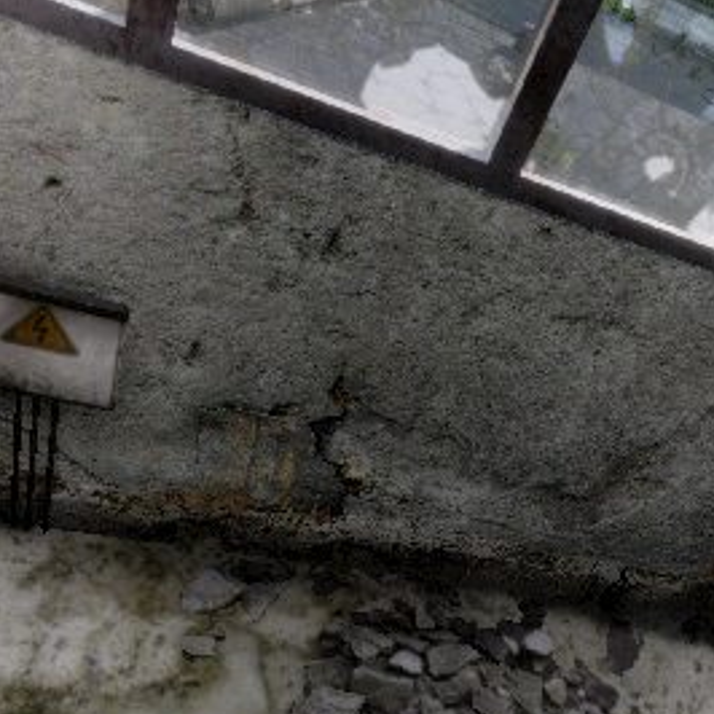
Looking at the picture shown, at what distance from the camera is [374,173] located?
365cm

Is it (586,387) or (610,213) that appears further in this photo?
(586,387)

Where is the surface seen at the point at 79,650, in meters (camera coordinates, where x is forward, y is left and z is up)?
(4.46, 1.35, -1.49)

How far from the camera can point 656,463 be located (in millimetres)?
4771

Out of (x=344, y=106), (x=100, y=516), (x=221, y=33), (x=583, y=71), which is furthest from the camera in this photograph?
(x=583, y=71)

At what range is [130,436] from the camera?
4544mm

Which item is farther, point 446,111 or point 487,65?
point 487,65

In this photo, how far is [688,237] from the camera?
12.7ft

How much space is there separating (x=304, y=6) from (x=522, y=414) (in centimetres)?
834

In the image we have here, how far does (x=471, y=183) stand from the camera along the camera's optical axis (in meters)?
3.71

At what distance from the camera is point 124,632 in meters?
4.60

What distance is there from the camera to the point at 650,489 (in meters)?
4.93

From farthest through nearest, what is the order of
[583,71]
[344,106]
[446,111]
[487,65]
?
1. [583,71]
2. [487,65]
3. [446,111]
4. [344,106]

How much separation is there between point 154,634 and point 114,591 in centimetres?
33

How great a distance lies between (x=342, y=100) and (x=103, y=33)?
797mm

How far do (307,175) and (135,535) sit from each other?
2.41 metres

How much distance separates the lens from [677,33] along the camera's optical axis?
59.1ft

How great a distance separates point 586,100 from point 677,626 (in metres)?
9.47

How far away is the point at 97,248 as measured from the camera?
3.87m

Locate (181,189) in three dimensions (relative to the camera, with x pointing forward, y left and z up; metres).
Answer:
(3.70, 0.62, 0.59)

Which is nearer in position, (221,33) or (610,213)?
(610,213)

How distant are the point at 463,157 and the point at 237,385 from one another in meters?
1.52

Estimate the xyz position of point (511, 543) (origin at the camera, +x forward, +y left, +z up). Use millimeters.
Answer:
(5221, -962, -1165)
